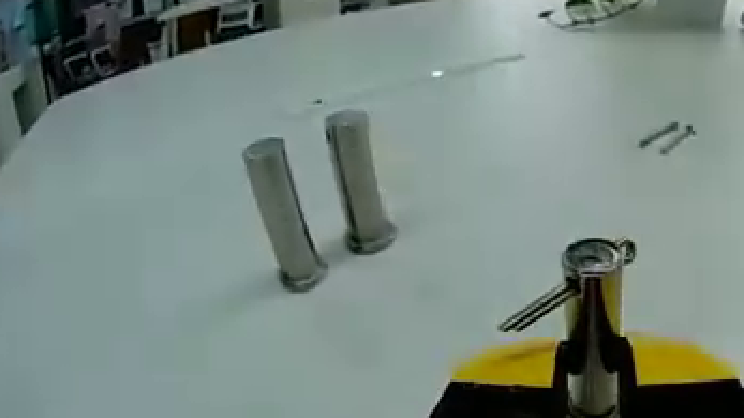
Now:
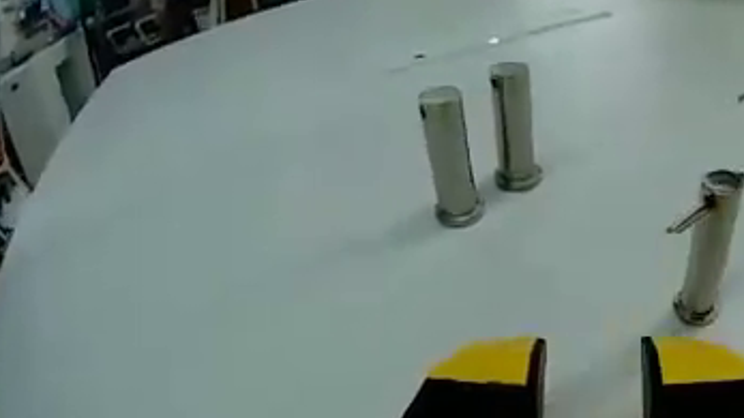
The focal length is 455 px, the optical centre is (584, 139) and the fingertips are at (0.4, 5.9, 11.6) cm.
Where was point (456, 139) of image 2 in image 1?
[286, 198]
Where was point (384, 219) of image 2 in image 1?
[240, 278]
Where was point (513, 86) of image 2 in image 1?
[352, 138]
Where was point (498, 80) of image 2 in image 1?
[331, 132]
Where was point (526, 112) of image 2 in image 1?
[367, 166]
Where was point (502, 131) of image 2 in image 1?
[343, 188]
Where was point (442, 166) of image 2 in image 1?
[276, 226]
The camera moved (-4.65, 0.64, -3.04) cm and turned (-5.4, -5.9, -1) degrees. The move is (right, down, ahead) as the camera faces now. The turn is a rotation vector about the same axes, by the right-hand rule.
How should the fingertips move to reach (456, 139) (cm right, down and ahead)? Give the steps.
Match in image 1: (286, 198)
Lens distortion: too large to triangulate
Depth by eye ≈ 19.7 cm
Right of the camera ≈ -5.7 cm
Down from the camera ≈ 0.0 cm
From the fingertips = (right, down, depth) - fingertips = (-5.7, 0.0, 19.7) - (0.4, 5.9, 11.6) = (-6.1, -5.9, 8.1) cm
Would closing now pinch that exact spot? no
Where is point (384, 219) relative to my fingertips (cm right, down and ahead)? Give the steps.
Match in image 1: (240, 278)
Lens distortion: too large to triangulate
Depth by eye ≈ 21.4 cm
Right of the camera ≈ -10.2 cm
Down from the camera ≈ 4.1 cm
From the fingertips = (right, down, depth) - fingertips = (-10.2, 4.1, 21.4) - (0.4, 5.9, 11.6) = (-10.6, -1.8, 9.8) cm
Would closing now pinch that exact spot? no
